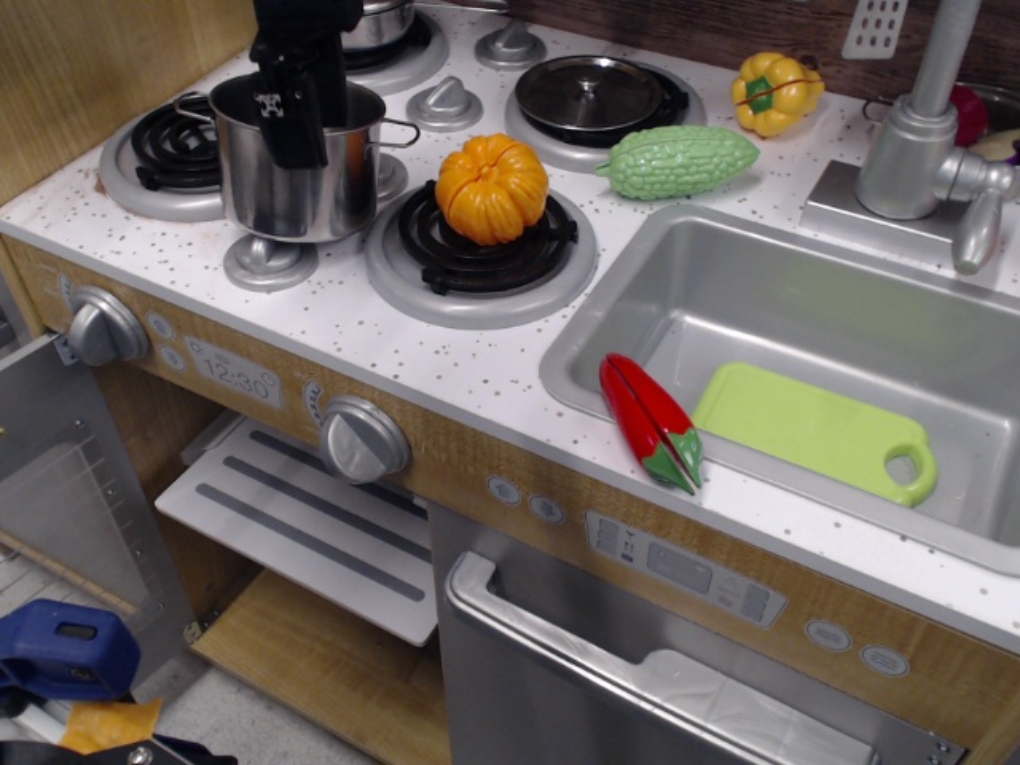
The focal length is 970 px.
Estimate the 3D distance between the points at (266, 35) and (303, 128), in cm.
4.5
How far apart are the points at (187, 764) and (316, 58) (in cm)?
36.2
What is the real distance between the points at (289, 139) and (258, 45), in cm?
4.9
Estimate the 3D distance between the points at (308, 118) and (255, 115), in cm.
2.5
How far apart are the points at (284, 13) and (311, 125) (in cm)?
5.2
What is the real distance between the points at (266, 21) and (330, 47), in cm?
5.3
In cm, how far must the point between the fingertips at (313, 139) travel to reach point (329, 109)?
2.8
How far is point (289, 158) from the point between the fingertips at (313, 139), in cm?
3.3
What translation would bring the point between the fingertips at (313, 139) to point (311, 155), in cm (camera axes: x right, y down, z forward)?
0.5, 1.5, -2.9
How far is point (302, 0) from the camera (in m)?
0.45
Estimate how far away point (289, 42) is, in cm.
44.5
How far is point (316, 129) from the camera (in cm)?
46.9
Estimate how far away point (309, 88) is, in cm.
45.8
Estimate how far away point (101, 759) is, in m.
0.27
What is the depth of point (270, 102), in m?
0.45
